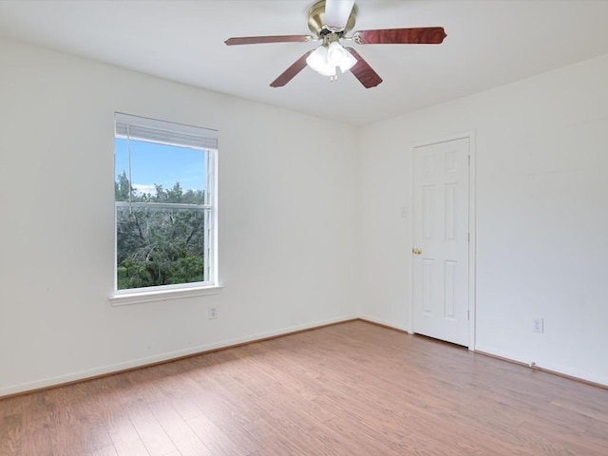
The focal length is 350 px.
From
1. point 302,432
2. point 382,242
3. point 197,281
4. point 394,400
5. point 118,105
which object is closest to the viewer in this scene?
point 302,432

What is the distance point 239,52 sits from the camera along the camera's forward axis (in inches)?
103

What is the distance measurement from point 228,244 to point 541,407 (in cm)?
279

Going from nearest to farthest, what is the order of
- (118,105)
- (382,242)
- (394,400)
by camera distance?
(394,400), (118,105), (382,242)

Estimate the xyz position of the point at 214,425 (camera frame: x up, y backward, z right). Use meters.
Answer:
(-1.19, -2.12, -0.54)

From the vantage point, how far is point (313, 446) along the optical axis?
1925 millimetres

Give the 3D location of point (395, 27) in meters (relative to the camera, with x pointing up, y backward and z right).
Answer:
(1.30, -2.27, 0.59)

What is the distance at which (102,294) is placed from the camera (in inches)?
110

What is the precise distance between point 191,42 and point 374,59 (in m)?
1.36

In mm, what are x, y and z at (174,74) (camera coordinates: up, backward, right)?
(1310, -3000, -1107)

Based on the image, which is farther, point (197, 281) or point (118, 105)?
point (197, 281)

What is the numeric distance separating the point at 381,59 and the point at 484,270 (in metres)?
2.13

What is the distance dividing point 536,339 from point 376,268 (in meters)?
1.83

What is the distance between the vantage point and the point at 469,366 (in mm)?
3035

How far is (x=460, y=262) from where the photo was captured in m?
3.54

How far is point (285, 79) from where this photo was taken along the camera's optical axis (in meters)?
2.42

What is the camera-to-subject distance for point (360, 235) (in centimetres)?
463

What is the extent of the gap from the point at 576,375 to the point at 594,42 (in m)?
2.47

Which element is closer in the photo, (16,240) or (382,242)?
(16,240)

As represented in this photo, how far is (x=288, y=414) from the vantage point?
2244 millimetres

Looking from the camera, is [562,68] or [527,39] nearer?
[527,39]

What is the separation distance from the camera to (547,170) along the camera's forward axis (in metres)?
2.94

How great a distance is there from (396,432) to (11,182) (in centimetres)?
302
